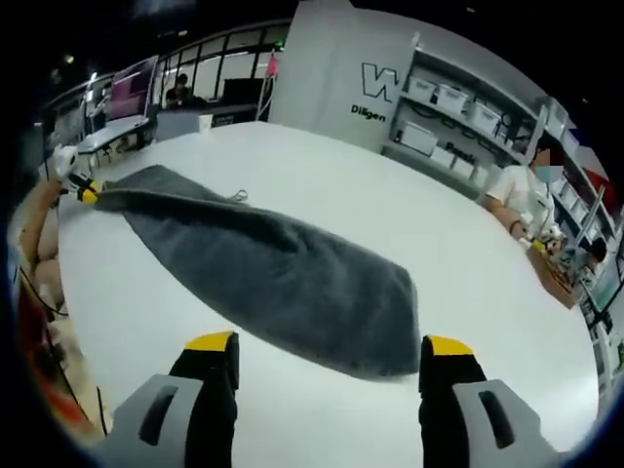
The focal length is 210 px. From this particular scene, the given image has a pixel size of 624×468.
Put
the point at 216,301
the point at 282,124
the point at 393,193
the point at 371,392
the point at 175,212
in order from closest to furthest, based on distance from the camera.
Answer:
the point at 371,392
the point at 216,301
the point at 175,212
the point at 393,193
the point at 282,124

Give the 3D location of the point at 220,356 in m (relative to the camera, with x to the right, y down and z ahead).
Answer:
(-0.043, 0.049, 0.071)

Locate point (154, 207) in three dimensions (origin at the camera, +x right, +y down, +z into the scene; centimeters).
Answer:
(-29.3, -6.2, 26.9)

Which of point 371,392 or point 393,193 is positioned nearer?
point 371,392

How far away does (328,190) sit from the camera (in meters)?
0.482

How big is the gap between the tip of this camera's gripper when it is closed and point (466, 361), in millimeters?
83

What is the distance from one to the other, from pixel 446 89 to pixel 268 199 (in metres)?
2.017

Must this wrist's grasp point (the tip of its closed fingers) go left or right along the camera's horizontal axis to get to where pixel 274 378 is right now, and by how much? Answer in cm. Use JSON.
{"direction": "left", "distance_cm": 5.6}

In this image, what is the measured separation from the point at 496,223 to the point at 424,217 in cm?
62.1

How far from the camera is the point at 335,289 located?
0.243 meters

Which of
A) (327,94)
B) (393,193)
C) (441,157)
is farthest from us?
(327,94)

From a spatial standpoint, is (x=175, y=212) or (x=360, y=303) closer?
(x=360, y=303)

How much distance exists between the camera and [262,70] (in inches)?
104.68

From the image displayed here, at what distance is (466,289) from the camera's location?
317 mm

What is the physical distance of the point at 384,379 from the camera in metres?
0.176

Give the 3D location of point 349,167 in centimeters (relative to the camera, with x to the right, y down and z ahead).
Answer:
(9.4, -25.7, 66.8)

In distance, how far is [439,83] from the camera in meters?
1.586

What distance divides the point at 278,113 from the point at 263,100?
0.955 ft

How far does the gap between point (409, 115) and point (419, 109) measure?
0.156 m

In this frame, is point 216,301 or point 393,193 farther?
point 393,193

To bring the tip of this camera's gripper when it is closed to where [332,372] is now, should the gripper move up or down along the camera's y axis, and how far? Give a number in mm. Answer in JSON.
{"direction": "down", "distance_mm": 74}

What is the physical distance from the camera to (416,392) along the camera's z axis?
16.4 cm

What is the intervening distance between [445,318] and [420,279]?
0.079m

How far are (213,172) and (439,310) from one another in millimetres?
561

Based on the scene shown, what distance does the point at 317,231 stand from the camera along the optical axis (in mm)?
298

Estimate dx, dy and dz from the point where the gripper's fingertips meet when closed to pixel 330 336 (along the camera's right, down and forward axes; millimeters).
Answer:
(-3, 41, 67)

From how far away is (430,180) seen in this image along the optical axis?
33.87 inches
